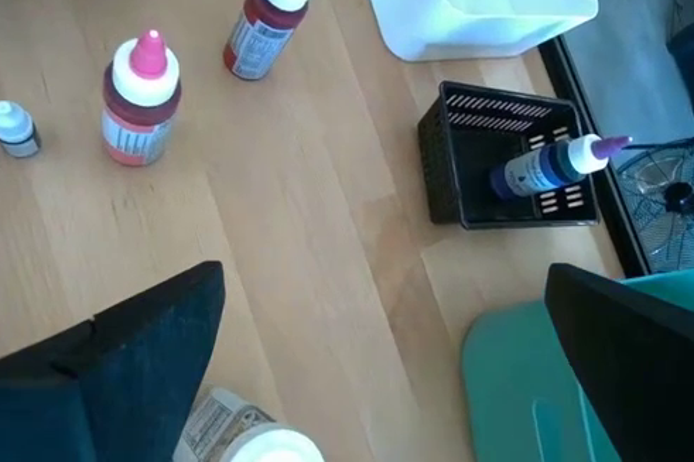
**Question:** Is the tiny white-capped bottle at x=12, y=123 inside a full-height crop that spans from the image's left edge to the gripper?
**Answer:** yes

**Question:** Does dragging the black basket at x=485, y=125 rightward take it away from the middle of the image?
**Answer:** yes

